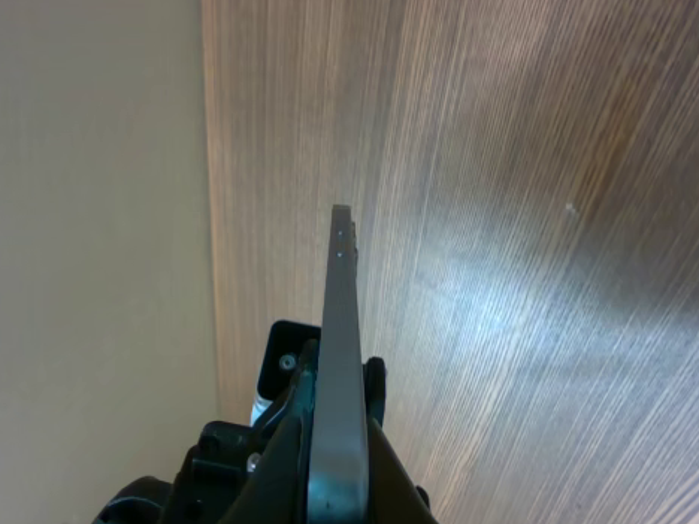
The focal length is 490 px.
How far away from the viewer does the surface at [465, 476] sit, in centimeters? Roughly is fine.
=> The surface at [465, 476] sits about 45 centimeters away.
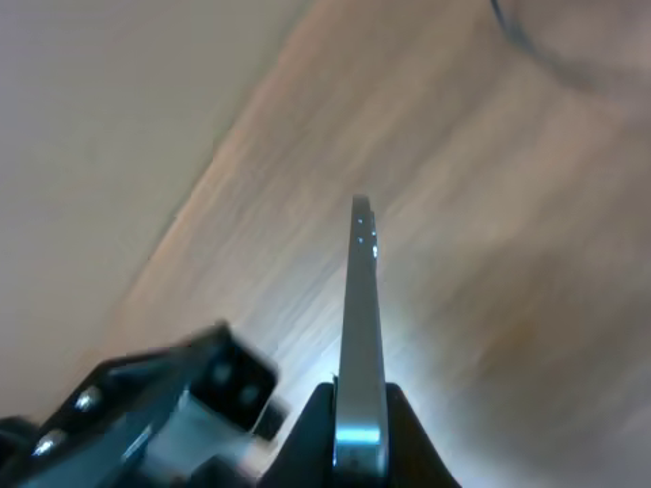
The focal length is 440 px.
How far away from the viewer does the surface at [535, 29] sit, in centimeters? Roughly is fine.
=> The surface at [535, 29] sits about 31 centimeters away.
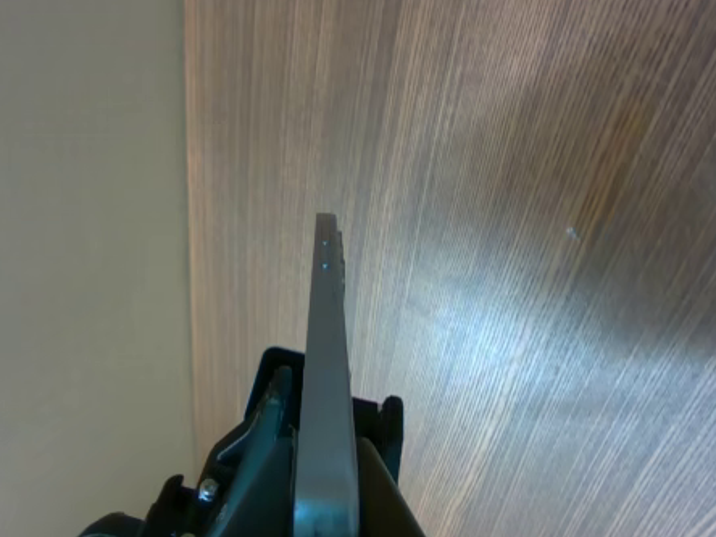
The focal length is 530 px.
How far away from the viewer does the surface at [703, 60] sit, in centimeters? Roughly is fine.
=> The surface at [703, 60] sits about 24 centimeters away.
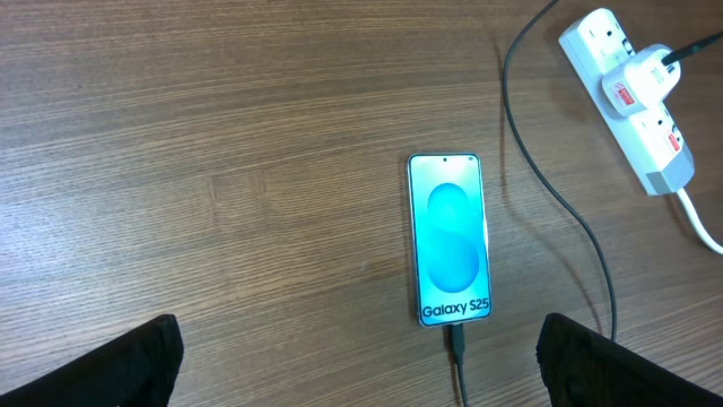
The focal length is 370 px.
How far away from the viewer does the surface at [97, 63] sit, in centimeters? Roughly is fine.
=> The surface at [97, 63] sits about 26 centimeters away.
